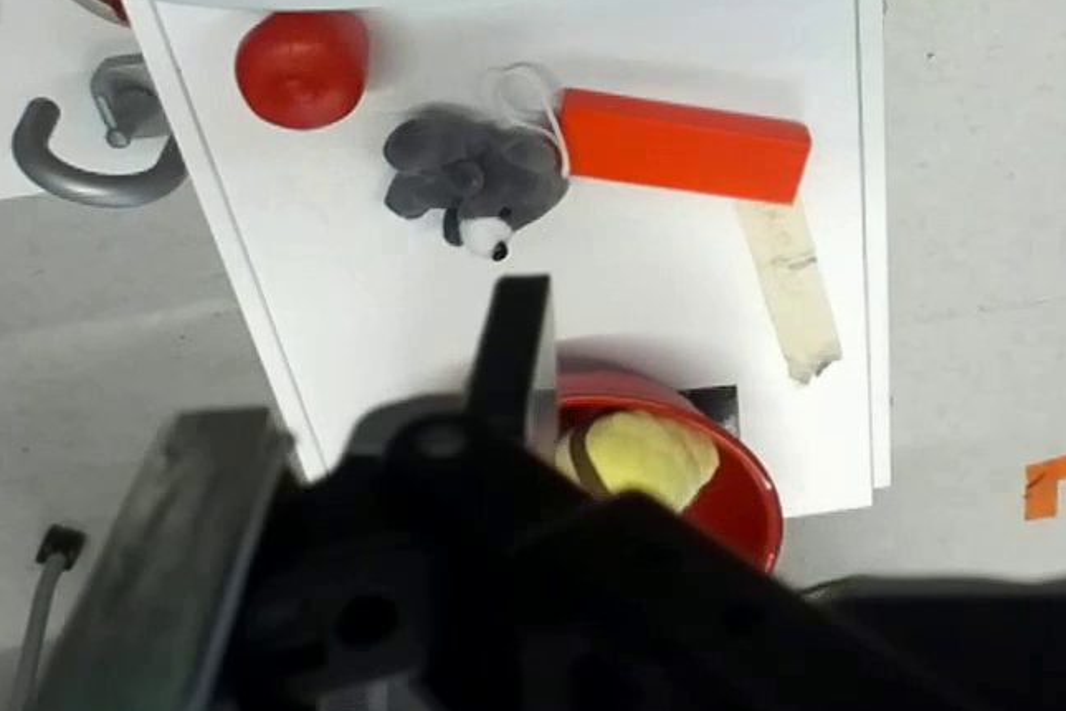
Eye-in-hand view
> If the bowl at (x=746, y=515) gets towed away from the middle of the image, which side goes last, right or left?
left
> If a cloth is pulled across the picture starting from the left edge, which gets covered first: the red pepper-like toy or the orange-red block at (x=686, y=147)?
the red pepper-like toy
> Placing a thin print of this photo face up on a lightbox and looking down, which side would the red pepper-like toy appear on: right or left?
left
